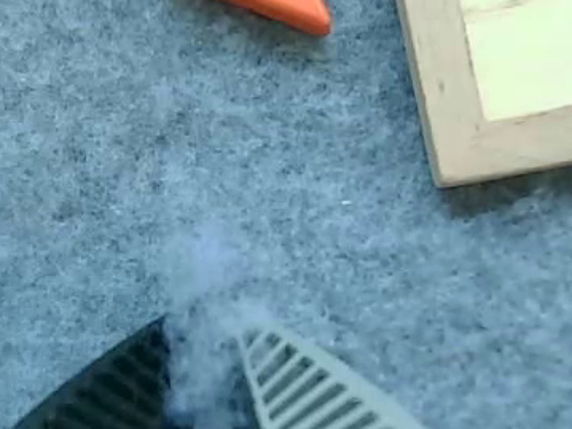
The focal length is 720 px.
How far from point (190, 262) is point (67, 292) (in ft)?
0.08

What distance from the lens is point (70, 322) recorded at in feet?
0.44

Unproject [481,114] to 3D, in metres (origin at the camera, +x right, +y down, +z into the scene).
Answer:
(0.033, -0.017, 0.121)

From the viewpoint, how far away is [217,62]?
135mm

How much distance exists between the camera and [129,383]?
10.7 centimetres

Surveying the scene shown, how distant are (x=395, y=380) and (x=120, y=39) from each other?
8.1 cm

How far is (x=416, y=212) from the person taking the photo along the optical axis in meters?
0.13

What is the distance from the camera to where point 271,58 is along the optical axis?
13.4 cm

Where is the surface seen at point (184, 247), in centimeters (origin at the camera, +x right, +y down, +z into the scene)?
(-1.9, 0.6, 13.3)

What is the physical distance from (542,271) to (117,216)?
77 mm

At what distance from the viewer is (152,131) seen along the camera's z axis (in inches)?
5.31

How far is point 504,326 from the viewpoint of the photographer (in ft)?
0.42

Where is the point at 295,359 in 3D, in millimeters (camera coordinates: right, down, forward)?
(1, 22, 111)

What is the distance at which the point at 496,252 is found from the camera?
12.8 centimetres

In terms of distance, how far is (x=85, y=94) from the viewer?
5.37 inches

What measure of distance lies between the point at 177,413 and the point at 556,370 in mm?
65

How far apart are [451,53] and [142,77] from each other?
0.06 metres

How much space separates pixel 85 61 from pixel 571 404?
0.11 meters
